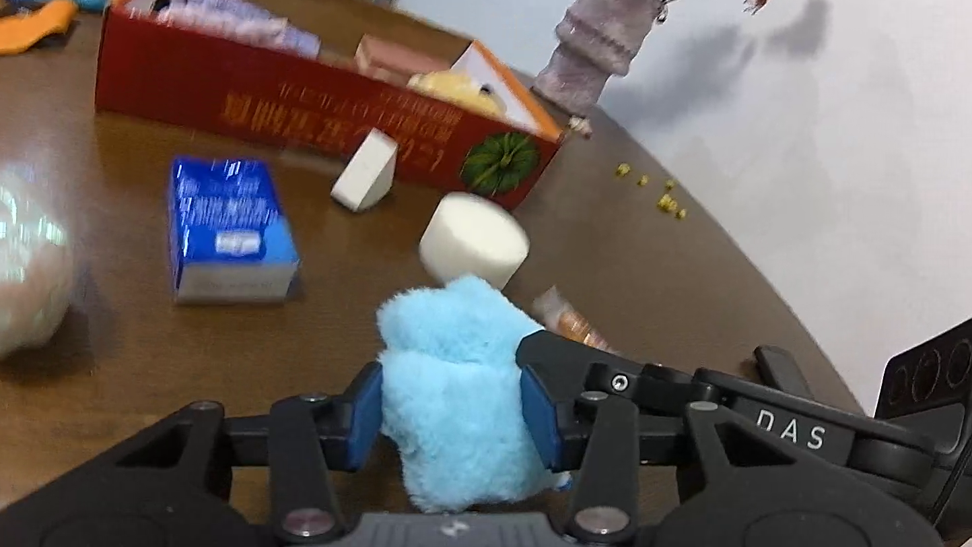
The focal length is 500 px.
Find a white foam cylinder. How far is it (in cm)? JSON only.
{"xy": [476, 240], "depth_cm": 27.8}
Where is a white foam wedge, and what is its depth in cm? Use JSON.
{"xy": [365, 173], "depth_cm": 29.2}
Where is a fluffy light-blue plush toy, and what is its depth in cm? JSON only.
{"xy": [446, 321], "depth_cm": 16.3}
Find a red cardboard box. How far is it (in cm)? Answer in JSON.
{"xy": [298, 99], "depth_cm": 28.6}
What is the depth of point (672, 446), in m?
0.090
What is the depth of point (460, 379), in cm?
14.3
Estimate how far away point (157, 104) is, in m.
0.258
